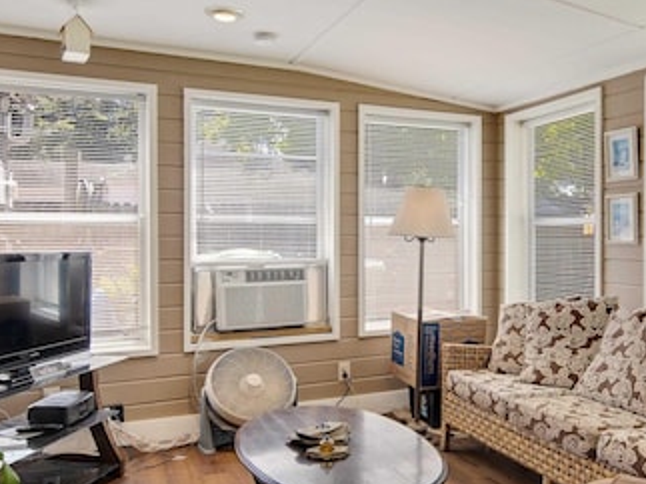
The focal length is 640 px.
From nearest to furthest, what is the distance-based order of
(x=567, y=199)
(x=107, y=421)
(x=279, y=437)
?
(x=279, y=437) < (x=107, y=421) < (x=567, y=199)

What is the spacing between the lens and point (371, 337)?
453cm

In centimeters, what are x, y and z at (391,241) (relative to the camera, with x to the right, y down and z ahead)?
(50, -1, 462)

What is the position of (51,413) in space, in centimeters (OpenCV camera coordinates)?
(-124, 80, 323)

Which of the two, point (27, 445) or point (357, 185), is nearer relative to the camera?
point (27, 445)

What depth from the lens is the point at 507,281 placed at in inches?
185

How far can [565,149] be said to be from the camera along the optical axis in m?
4.24

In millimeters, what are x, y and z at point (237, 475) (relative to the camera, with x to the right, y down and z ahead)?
(-439, 1244, 3536)

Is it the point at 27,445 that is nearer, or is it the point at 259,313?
the point at 27,445

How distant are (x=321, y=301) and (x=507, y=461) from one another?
5.34 ft

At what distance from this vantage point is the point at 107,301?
4.09 metres

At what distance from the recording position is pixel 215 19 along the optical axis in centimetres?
350

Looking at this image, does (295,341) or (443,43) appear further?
(295,341)

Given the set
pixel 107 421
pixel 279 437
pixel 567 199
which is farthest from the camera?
pixel 567 199

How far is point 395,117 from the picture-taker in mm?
4583

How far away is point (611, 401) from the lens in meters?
2.91

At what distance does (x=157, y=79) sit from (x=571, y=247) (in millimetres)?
2837

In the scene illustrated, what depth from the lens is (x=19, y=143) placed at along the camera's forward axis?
13.0ft

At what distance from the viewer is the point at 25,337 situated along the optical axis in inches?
127

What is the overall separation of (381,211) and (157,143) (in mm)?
1523

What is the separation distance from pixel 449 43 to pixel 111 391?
111 inches

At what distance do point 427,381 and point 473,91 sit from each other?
202 centimetres

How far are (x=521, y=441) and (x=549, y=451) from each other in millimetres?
220
